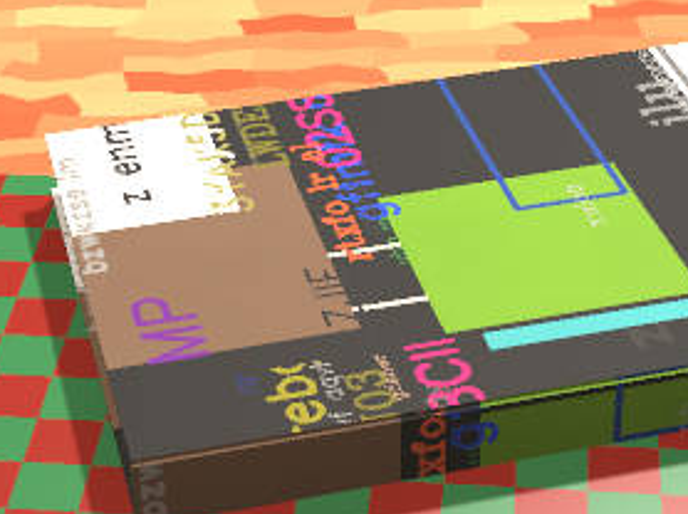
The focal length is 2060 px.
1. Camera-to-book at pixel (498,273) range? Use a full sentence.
In this image, the depth of the book at pixel (498,273) is roughly 18.1 inches.
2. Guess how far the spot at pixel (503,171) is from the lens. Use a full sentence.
The spot at pixel (503,171) lies at roughly 19.4 inches from the camera.
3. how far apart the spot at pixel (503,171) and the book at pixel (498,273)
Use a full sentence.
The estimated distance from the book at pixel (498,273) to the spot at pixel (503,171) is 1.7 inches.
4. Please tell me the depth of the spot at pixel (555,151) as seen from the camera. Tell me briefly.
The depth of the spot at pixel (555,151) is 19.7 inches.
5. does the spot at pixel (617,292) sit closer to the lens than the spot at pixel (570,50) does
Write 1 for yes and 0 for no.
1
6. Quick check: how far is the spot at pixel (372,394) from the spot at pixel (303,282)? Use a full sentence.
Going straight from the spot at pixel (372,394) to the spot at pixel (303,282) covers 1.7 inches.
